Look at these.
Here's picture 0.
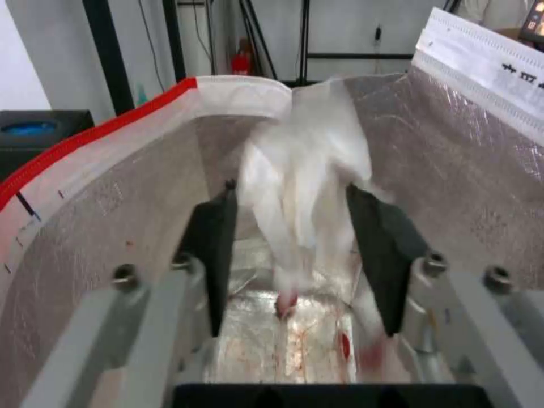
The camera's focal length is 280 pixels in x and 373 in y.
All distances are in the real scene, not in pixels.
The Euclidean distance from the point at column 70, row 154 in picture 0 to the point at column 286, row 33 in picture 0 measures 2.691 meters.
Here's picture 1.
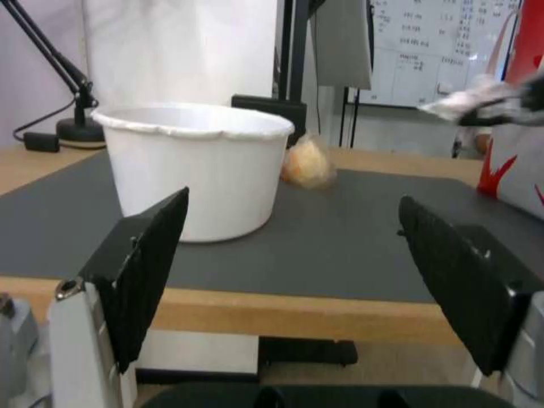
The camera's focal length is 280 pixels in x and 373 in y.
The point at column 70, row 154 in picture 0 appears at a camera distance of 0.197 meters.
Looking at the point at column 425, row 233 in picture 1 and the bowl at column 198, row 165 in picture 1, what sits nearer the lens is the point at column 425, row 233 in picture 1.
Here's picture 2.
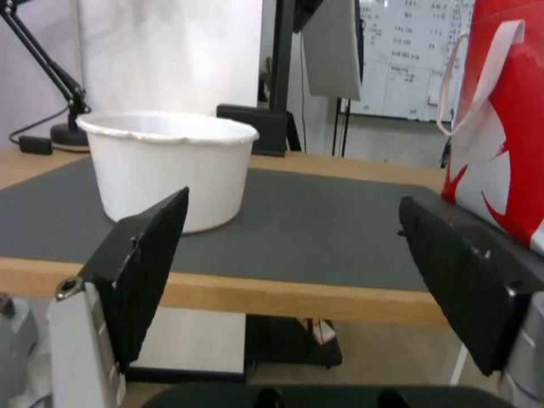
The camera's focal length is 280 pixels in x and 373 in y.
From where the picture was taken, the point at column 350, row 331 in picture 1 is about 0.255 meters away.
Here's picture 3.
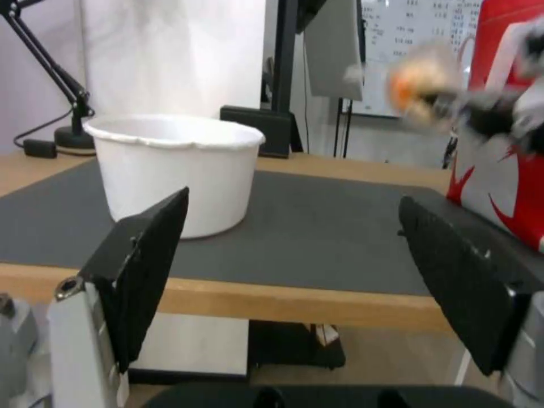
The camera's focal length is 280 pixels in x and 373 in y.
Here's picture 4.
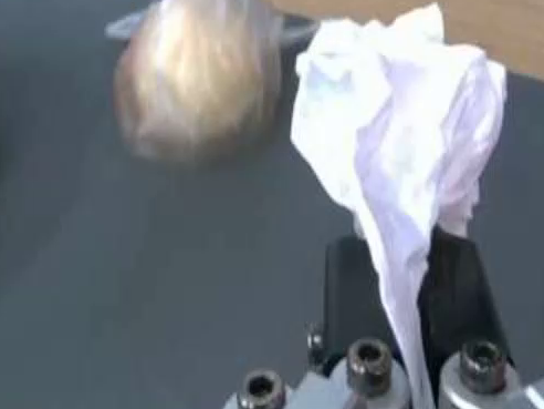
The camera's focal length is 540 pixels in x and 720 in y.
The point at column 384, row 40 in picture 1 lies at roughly 2.624 meters from the camera.
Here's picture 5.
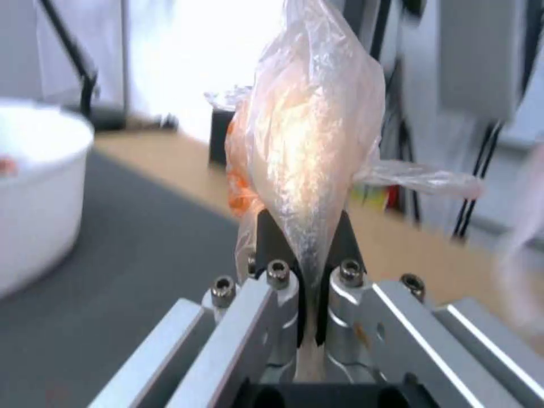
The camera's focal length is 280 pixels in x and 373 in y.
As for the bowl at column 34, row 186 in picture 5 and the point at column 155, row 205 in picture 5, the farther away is the point at column 155, row 205 in picture 5.
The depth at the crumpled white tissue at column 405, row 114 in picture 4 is 0.116 meters.
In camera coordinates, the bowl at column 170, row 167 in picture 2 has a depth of 0.311 meters.
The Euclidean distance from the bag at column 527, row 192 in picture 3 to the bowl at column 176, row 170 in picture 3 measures 0.488 meters.
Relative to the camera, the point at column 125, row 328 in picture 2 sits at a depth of 0.083 meters.
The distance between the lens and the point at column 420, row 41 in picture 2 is 2.685 meters.
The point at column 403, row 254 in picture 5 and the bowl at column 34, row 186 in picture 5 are 0.448 meters apart.
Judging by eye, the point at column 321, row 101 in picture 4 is 0.124 meters from the camera.
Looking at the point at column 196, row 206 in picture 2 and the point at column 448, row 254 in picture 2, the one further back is the point at column 196, row 206 in picture 2.
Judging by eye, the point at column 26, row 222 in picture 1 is 0.303 meters from the camera.
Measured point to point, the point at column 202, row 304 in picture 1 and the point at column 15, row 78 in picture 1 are 0.898 meters apart.
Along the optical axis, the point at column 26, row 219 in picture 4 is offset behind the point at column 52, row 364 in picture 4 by 0.060 meters.
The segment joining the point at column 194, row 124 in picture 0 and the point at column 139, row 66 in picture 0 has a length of 0.838 meters.
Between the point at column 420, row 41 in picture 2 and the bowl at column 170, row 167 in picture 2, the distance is 3.072 meters.
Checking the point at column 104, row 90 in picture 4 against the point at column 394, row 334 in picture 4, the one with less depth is the point at column 394, row 334 in picture 4.
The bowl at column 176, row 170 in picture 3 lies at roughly 0.308 meters from the camera.
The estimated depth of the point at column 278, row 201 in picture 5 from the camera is 0.113 meters.
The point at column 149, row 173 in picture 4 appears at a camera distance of 0.339 meters.
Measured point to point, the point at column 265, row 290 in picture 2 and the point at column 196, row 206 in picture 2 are 0.120 meters apart.
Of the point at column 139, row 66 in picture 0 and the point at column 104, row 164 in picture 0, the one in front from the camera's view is the point at column 104, row 164 in picture 0.
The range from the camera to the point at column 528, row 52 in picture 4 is 0.360 meters.
